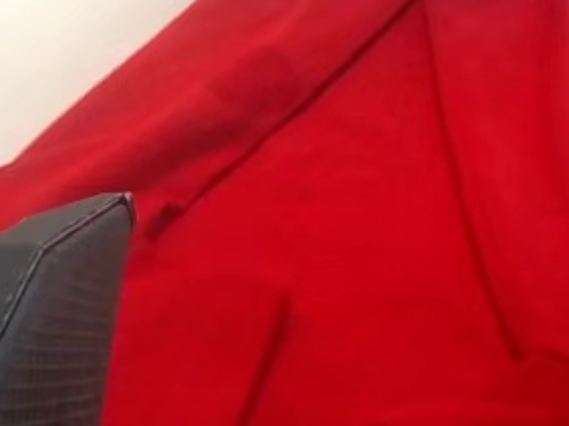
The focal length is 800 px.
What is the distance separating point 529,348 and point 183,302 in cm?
8.5

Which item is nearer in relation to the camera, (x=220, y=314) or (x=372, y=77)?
(x=220, y=314)

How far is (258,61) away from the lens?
28.1cm

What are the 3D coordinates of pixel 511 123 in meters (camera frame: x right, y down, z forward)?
(0.079, -0.031, 0.273)

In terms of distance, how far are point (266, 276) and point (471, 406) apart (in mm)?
66

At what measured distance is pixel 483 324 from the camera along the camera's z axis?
20.8cm

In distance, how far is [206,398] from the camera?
0.590 feet

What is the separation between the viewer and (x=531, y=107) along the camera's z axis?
282 mm

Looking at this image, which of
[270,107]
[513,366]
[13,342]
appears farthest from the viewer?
[270,107]

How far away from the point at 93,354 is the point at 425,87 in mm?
230

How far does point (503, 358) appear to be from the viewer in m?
0.20

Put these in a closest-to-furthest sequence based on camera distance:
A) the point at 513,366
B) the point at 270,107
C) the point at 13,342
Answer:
the point at 13,342 < the point at 513,366 < the point at 270,107

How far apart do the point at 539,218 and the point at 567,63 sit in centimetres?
9.9

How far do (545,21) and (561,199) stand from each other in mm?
133

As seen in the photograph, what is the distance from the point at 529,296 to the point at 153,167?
0.362 feet

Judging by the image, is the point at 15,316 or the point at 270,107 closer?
the point at 15,316

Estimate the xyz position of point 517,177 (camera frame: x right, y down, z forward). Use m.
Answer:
(0.074, -0.011, 0.248)

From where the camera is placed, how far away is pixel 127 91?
27.4 centimetres

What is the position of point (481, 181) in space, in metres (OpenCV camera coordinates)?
(0.062, -0.010, 0.246)

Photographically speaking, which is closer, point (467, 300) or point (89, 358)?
point (89, 358)

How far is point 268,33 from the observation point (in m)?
0.31

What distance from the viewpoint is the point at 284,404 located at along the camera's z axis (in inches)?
7.22

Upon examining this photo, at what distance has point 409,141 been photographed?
26.9cm
